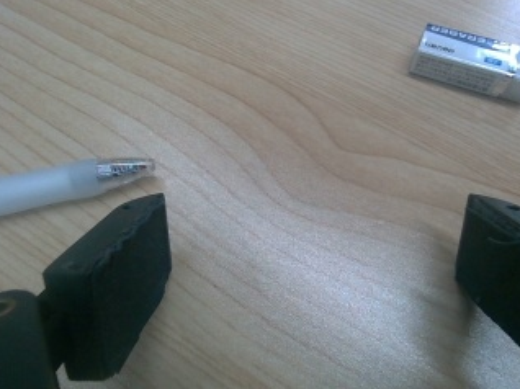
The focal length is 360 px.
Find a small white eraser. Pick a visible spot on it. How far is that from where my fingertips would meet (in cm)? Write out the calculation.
Where the fingertips would meet: at (310, 213), depth ≈ 11.2 cm
Small white eraser: at (496, 67), depth ≈ 12.4 cm
Ahead = object depth − fingertip depth = 12.4 − 11.2 = 1.2 cm
Right of the fingertips ≈ 6.6 cm
Down from the fingertips ≈ -5.0 cm
Total distance = √(ahead² + right² + down²) = √(1.2² + 6.6² + (-5.0)²) = 8.4 cm
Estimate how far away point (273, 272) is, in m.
0.102
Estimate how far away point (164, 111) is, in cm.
12.9
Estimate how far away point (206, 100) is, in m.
0.132
